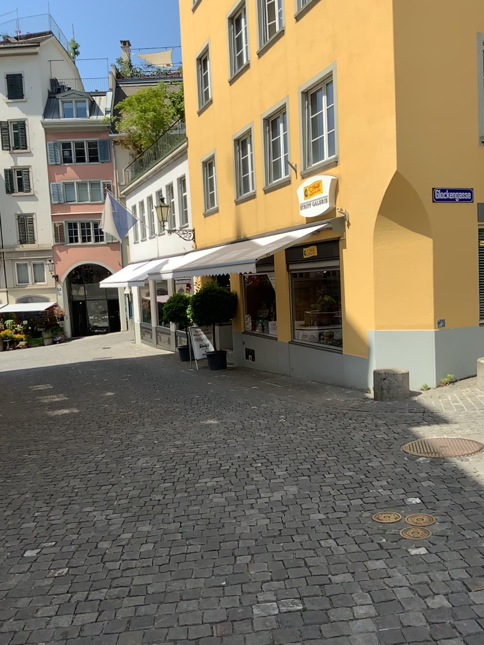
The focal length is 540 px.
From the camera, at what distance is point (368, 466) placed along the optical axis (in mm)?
4562

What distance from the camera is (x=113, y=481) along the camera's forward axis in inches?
187

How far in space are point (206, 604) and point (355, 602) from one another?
72 centimetres

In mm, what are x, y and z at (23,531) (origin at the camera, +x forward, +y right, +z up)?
(3775, -1548, -1483)

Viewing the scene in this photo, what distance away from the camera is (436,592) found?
8.38ft

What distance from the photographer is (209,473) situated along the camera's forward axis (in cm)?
472

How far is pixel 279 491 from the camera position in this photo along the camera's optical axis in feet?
13.6

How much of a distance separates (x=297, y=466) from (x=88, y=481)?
187 centimetres

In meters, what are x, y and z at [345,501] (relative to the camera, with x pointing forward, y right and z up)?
(3.82, 0.73, -1.29)

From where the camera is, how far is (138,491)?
445cm

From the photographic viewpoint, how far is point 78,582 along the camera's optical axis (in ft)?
9.84

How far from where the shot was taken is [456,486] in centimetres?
400

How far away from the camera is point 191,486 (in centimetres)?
445

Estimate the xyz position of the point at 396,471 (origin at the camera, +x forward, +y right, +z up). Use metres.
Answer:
(4.39, 1.25, -1.23)
